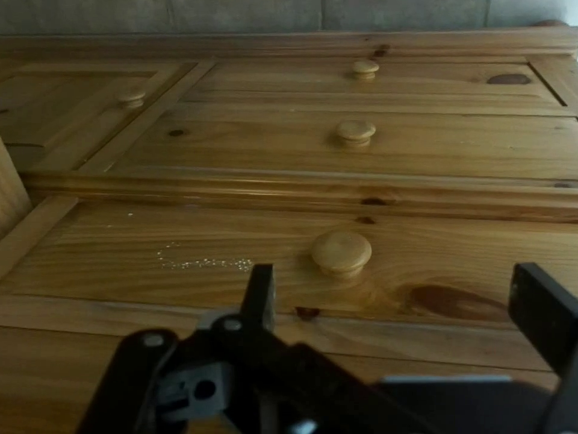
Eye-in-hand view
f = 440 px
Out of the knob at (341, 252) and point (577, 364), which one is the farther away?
the knob at (341, 252)
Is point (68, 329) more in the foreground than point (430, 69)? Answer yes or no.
yes
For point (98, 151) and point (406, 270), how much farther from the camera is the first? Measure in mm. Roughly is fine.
198 mm
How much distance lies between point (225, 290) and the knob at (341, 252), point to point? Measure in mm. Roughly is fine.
89 mm
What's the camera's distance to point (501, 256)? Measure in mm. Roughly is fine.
331 mm
